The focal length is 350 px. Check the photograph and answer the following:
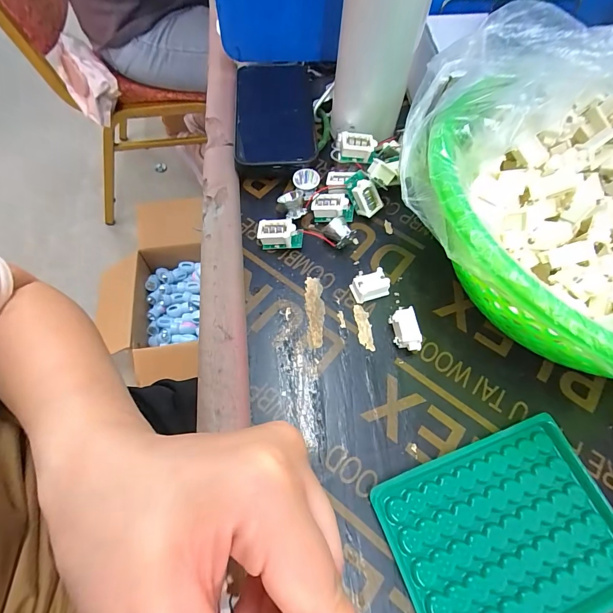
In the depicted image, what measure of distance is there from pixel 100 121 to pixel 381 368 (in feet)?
3.054

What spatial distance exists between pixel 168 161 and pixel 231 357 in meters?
1.272

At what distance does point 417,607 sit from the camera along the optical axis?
182mm

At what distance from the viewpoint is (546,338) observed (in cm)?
19.5

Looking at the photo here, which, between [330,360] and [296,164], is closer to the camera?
[330,360]

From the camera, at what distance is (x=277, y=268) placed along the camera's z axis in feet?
0.917

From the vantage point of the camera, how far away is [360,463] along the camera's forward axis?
0.705 ft

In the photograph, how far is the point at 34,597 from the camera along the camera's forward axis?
0.209 metres

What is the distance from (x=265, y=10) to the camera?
395 millimetres

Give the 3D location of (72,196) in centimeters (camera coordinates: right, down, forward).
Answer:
(-88.1, -41.5, 130.5)

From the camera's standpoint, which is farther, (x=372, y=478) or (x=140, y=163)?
(x=140, y=163)

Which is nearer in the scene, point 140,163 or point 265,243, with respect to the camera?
point 265,243

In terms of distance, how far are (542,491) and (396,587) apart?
10.4 centimetres

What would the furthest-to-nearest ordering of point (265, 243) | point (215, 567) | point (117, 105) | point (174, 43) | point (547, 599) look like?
point (117, 105)
point (174, 43)
point (265, 243)
point (547, 599)
point (215, 567)

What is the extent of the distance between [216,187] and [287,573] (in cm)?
28.0

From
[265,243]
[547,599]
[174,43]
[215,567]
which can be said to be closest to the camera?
[215,567]

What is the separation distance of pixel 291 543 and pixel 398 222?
0.860 feet

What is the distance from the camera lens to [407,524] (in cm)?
19.7

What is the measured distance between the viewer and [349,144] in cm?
29.1

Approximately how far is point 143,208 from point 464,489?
1.255 m

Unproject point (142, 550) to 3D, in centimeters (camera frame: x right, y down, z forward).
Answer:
(-4.5, 6.7, 9.5)

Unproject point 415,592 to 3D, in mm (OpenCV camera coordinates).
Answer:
(58, 152, 185)

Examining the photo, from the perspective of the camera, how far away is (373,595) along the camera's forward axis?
0.185 m
